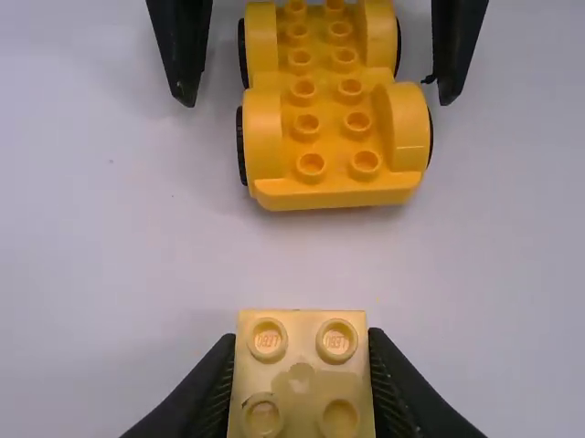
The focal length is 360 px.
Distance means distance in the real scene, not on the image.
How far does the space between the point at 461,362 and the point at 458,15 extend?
0.108 metres

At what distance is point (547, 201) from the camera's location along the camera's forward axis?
12.9cm

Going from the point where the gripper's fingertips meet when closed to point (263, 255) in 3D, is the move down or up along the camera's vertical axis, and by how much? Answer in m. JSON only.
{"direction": "up", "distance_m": 0.024}

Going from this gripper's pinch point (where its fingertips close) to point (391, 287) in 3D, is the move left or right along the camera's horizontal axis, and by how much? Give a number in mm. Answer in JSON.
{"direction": "right", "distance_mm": 28}

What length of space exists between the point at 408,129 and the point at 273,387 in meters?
0.079

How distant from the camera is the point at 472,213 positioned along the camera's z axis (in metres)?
0.126

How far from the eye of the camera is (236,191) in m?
0.130

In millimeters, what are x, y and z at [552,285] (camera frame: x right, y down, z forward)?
(81, 20, 114)

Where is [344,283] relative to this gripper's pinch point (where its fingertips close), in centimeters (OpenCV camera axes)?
(1.3, -1.5, 1.9)

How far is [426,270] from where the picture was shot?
116mm

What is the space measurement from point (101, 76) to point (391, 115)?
13.1 centimetres

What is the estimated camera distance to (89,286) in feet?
0.369

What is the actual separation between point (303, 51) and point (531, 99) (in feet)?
0.334

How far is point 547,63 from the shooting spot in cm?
16.4

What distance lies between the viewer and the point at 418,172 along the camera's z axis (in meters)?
0.109

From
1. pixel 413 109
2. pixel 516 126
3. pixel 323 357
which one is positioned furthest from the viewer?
pixel 516 126

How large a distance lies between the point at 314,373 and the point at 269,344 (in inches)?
0.50

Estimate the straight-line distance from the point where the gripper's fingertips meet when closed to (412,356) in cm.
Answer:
3.4

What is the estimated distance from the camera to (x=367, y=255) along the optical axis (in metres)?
0.118

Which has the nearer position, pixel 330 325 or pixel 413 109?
pixel 330 325

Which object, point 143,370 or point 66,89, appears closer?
point 143,370

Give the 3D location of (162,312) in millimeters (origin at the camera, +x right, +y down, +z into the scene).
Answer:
(-42, 28, 109)

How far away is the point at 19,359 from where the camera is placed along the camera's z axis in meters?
0.102

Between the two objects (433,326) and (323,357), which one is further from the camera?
(433,326)

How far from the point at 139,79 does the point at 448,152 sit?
5.33 inches

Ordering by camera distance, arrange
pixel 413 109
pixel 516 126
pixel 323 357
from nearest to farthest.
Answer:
1. pixel 323 357
2. pixel 413 109
3. pixel 516 126

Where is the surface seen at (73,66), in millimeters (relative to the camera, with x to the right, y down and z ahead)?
(-103, -71, 161)
